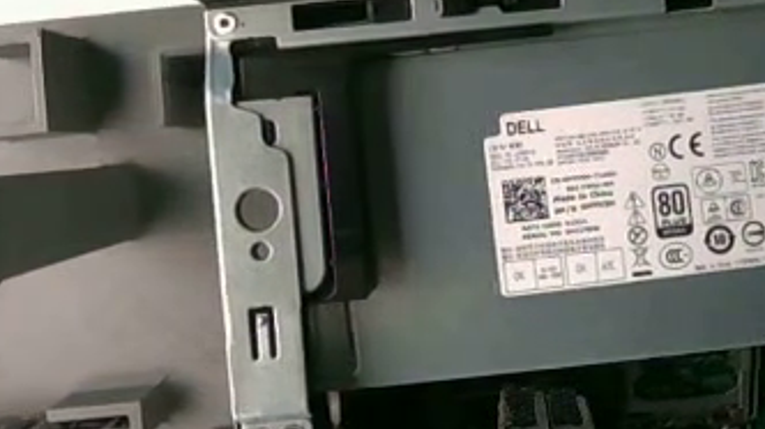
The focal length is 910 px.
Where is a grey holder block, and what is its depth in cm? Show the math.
Pixel: (72, 86)
Opposite edges: (36, 31), (50, 134)
Span in pixels = √((50 - 36)² + (134 - 31)²) = 104 px
Actual span ≈ 3.8 cm
Depth = focal length · actual span / span in pixels = 910 · 3.8 / 104 = 33.2 cm
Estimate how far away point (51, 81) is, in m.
0.33
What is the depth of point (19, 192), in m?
0.26
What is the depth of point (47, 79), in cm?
33.1
